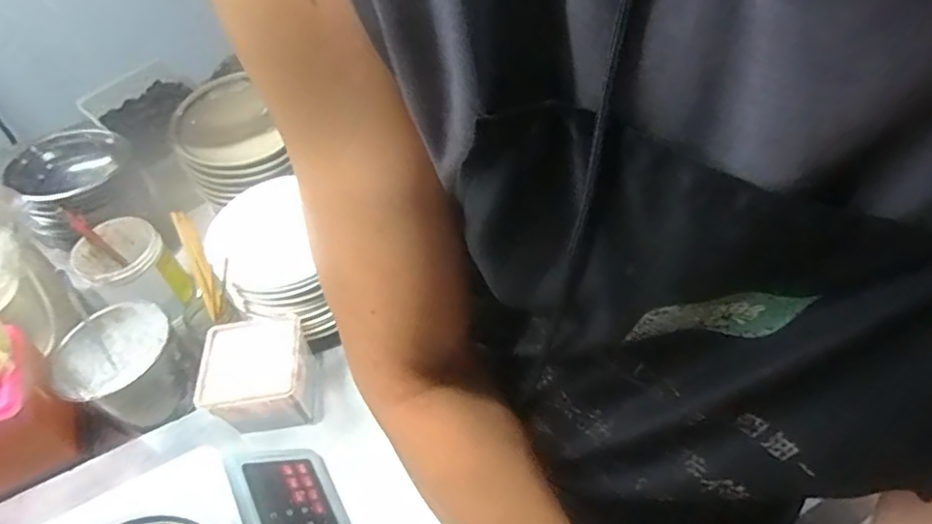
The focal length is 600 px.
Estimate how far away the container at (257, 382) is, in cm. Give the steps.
Endpoints: (197, 376), (321, 377)
Real span ≈ 15.8 cm
Apparent span = √((321 − 197)² + (377 − 376)²) = 124 px
Depth = focal length × real span / apparent span = 600 × 15.8 / 124 = 76.5 cm
